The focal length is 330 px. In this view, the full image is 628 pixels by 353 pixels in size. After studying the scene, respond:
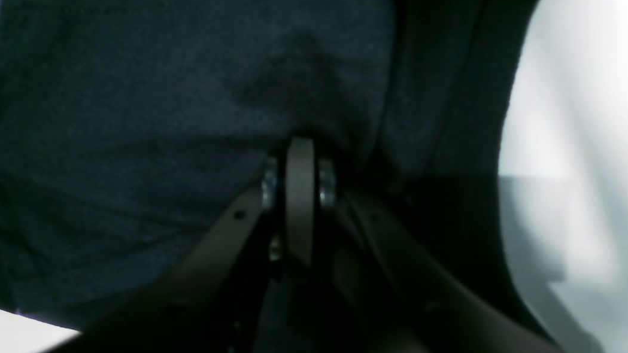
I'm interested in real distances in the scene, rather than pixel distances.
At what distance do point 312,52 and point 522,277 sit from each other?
0.103m

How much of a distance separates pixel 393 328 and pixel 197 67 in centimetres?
11.5

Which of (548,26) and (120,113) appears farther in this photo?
(120,113)

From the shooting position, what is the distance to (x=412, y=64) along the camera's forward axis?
0.351ft

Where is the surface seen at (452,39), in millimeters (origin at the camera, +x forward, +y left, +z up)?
(100, -41, 41)

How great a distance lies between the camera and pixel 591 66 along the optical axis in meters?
0.092

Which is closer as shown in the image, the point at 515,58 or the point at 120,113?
the point at 515,58

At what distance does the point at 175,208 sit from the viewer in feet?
0.460

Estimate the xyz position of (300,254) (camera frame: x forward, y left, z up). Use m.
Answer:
(0.096, 0.004, -0.023)

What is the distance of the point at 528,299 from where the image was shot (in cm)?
10.8

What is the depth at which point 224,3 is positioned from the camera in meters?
0.122

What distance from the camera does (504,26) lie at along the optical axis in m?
0.094

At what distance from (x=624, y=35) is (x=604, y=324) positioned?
86 millimetres

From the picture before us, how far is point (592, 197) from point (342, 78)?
0.085 metres

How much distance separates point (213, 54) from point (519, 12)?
101 millimetres

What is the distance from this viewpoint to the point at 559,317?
0.107 metres

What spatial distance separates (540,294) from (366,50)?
99 millimetres

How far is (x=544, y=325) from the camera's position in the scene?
4.30 inches

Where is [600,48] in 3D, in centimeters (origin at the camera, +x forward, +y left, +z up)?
(9.1, -7.7, 3.4)

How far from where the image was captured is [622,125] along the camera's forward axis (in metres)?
0.091
